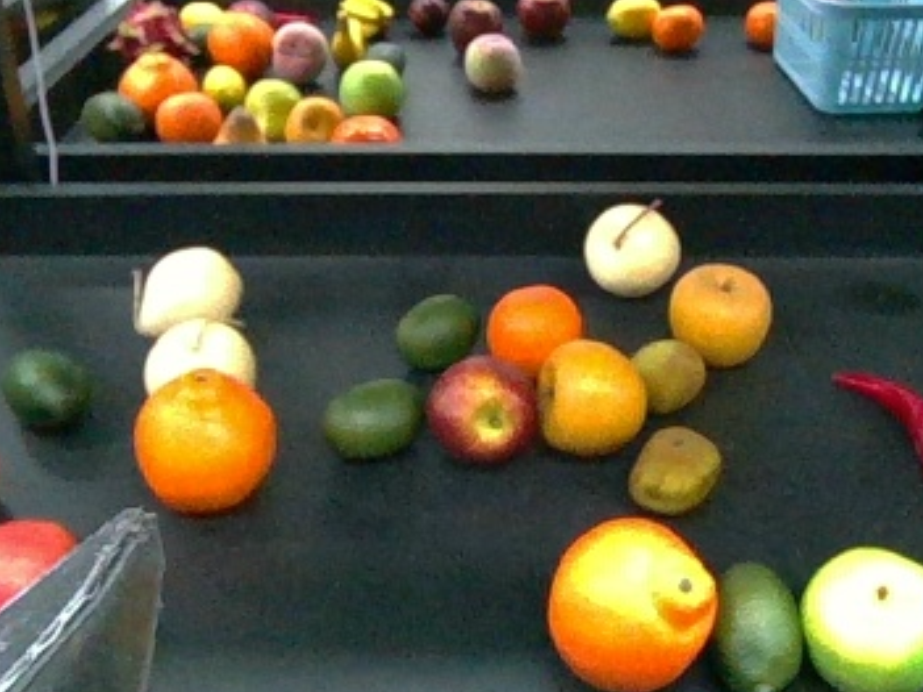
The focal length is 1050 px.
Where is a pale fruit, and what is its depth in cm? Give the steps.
Position in the image: (632, 251)
Edges: (585, 249), (679, 249)
Span in the image = 679 - 585 = 94 px
Real span ≈ 8.7 cm
Depth = focal length × real span / span in the image = 1050 × 8.7 / 94 = 97.2 cm
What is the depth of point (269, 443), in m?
0.727
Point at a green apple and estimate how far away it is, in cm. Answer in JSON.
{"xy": [876, 614], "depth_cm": 56.4}
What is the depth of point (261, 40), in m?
1.484
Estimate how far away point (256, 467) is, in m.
0.716
